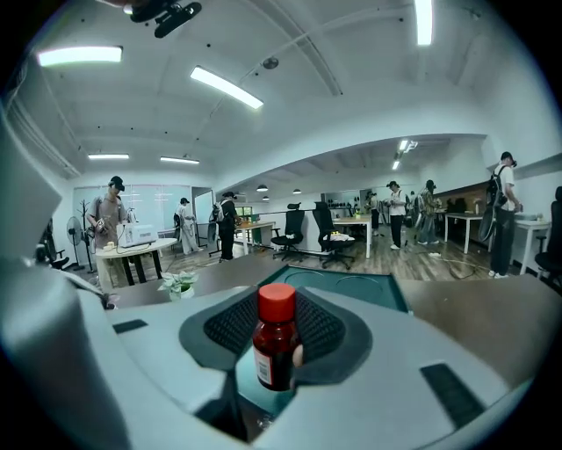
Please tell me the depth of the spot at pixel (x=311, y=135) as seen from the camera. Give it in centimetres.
256.1 cm.
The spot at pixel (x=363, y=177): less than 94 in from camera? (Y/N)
N.
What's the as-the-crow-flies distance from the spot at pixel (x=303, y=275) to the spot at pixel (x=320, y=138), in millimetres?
2981 mm.
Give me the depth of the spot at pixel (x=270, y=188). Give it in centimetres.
626.4 cm.
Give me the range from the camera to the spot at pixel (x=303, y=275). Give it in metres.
0.279 m.
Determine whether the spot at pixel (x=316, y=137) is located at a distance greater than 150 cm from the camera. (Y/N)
Y.
